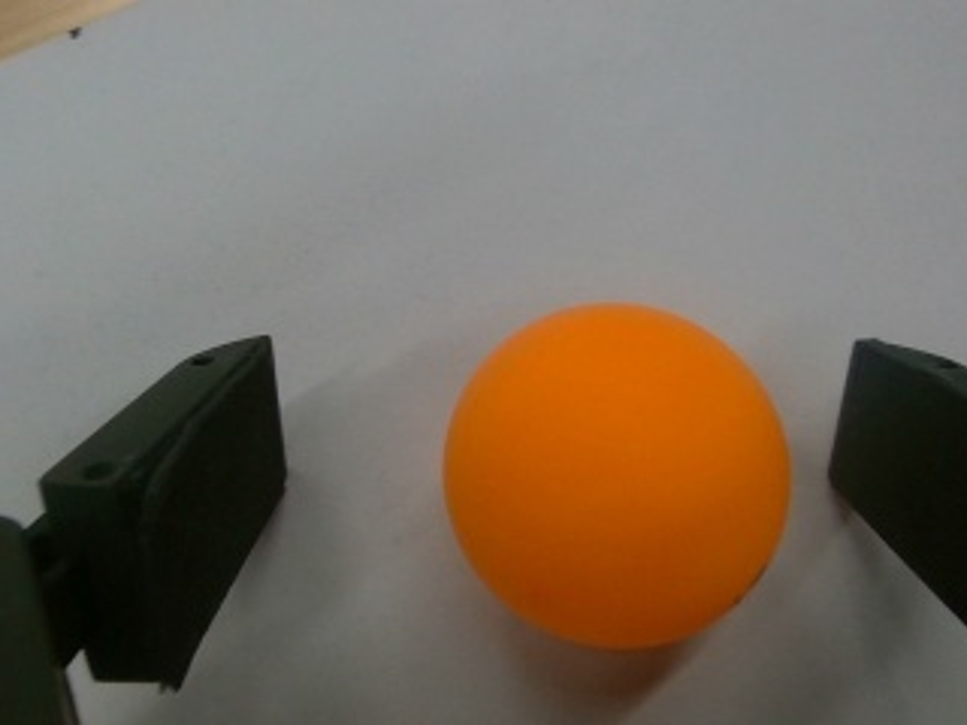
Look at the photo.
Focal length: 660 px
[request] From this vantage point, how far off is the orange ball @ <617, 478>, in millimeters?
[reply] The orange ball @ <617, 478> sits about 67 millimeters away.
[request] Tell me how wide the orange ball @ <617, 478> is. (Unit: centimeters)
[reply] The orange ball @ <617, 478>: about 3.8 centimeters.
